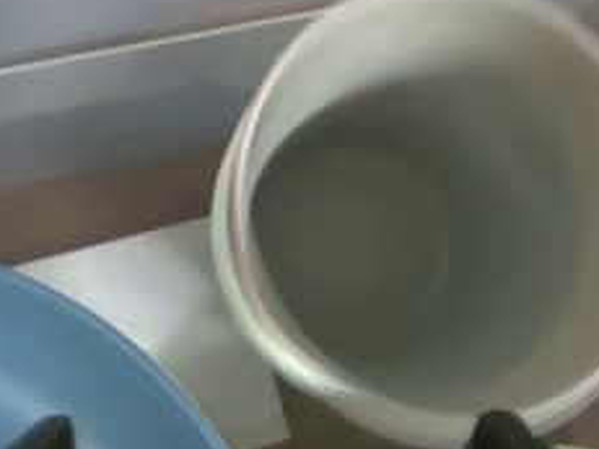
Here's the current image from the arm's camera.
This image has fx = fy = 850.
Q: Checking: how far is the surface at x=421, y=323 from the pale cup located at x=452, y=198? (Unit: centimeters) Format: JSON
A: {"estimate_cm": 4}
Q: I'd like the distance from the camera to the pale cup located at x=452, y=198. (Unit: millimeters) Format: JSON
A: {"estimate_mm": 271}
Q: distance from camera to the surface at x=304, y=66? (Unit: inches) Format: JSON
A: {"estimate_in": 6}
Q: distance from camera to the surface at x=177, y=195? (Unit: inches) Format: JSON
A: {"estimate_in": 10}
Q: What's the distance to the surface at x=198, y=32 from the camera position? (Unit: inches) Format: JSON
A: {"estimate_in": 7}
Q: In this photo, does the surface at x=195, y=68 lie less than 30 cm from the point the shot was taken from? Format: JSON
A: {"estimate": true}
